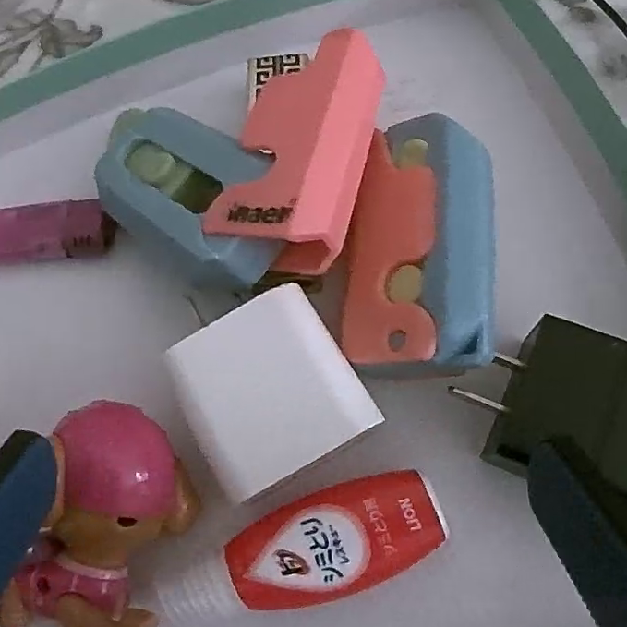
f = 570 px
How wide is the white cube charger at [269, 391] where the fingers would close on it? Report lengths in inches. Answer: 1.6 inches
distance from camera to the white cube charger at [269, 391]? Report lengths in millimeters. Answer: 130 millimeters
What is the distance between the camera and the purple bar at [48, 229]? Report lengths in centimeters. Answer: 17.5 centimeters
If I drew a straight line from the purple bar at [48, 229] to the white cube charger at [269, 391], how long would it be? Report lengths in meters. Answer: 0.096 meters
